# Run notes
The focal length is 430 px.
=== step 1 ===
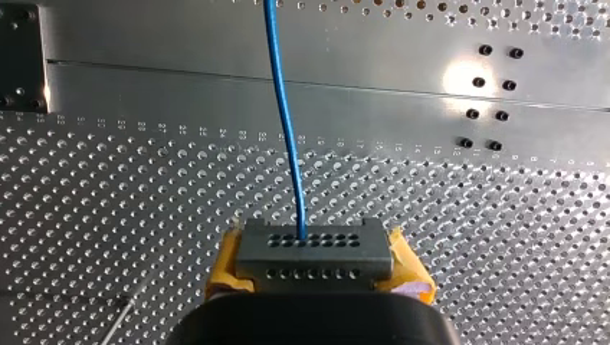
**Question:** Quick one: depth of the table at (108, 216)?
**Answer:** Roughly 46 cm

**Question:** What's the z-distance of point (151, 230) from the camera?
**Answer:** Roughly 47 cm

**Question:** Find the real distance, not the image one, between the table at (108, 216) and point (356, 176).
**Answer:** Roughly 27 cm

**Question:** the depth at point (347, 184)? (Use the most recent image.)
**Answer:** Roughly 45 cm

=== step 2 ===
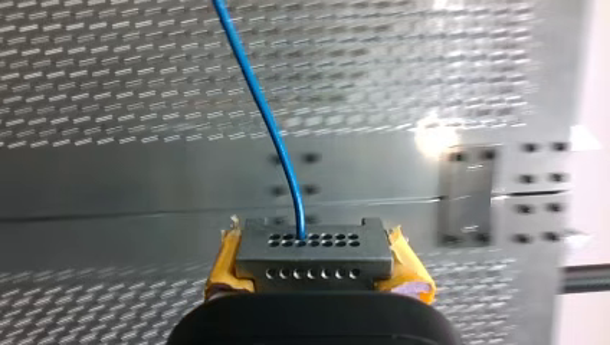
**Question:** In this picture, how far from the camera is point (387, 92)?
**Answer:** Roughly 40 cm

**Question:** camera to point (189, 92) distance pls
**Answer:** Roughly 40 cm

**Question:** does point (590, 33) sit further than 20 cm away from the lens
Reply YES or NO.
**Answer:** YES

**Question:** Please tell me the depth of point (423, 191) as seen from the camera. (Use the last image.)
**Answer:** Roughly 42 cm

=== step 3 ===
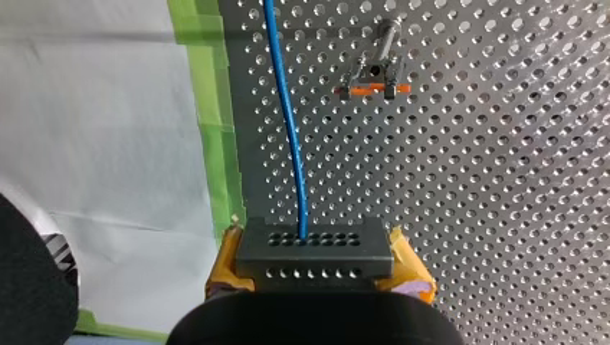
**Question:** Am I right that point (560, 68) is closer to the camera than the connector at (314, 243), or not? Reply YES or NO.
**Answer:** NO

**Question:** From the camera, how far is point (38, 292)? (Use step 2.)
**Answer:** Roughly 42 cm

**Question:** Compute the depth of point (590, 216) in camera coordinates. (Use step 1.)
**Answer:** Roughly 47 cm

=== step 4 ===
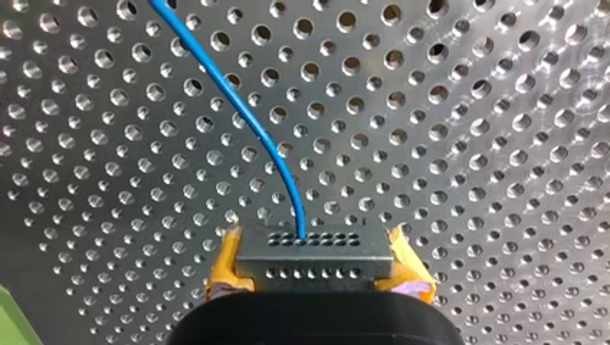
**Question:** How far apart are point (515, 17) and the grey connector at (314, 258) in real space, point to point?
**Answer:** Roughly 15 cm

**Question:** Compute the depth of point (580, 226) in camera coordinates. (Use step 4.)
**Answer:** Roughly 25 cm

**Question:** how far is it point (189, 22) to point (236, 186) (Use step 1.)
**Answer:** Roughly 16 cm

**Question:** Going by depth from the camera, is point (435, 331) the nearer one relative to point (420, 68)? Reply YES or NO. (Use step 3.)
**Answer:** YES

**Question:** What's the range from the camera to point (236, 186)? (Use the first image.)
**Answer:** Roughly 45 cm

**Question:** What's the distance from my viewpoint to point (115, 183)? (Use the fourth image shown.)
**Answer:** Roughly 25 cm

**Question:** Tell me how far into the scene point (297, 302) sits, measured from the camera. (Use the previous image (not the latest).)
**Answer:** Roughly 8 cm

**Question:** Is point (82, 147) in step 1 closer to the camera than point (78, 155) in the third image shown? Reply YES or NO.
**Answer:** YES

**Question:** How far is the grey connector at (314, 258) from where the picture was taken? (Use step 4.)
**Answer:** Roughly 11 cm

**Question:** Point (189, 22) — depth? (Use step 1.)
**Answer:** Roughly 40 cm

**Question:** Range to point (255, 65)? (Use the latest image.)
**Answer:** Roughly 21 cm

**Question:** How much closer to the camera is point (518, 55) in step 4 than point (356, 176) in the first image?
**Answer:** 25 cm

